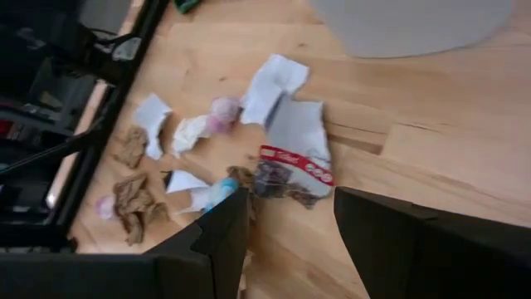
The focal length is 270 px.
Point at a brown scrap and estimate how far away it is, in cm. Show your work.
Pixel: (129, 156)
Opposite edges: (123, 164), (143, 129)
Apparent size = √((143 - 123)² + (164 - 129)²) = 40 px
Actual size ≈ 7.5 cm
Depth = focal length × actual size / apparent size = 270 × 7.5 / 40 = 50.6 cm
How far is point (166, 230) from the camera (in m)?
0.386
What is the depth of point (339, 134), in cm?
27.6
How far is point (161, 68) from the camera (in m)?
0.516
